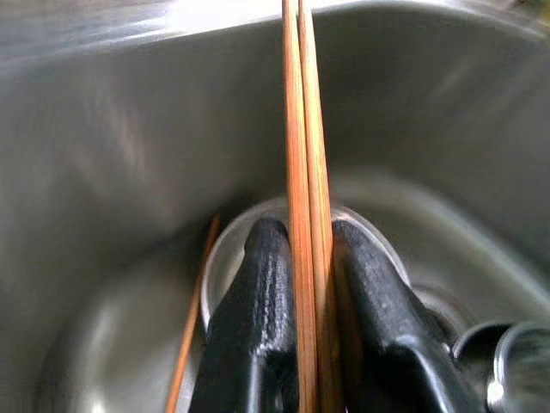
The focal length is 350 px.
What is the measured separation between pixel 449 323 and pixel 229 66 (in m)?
0.297

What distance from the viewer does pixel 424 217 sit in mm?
379

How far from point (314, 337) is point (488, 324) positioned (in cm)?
27.9

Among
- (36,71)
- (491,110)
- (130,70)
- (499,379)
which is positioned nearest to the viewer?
(36,71)

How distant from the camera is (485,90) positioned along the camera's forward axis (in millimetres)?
309

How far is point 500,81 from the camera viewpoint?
30.0cm

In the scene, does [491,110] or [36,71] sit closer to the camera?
[36,71]

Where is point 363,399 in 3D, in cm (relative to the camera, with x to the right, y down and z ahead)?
(1.5, 3.5, 6.1)

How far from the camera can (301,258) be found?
8.2cm

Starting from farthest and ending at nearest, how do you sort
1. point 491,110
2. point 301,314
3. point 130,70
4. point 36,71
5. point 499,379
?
point 491,110 > point 499,379 > point 130,70 > point 36,71 > point 301,314

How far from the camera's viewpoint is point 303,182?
0.094m

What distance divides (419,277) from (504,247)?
10.0 centimetres

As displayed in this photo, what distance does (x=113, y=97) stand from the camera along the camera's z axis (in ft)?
0.526

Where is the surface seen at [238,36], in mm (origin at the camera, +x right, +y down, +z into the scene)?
(-21, -88, 184)

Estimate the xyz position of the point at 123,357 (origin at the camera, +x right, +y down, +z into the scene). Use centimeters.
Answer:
(-11.9, 11.9, 26.8)

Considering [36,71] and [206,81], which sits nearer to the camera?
[36,71]

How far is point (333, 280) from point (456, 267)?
331mm

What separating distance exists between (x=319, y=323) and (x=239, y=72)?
0.535 feet

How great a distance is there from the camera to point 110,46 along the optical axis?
0.481 ft

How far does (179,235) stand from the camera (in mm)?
275

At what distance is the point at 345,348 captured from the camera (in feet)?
0.232

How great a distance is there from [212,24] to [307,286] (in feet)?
0.484

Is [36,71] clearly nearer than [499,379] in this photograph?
Yes
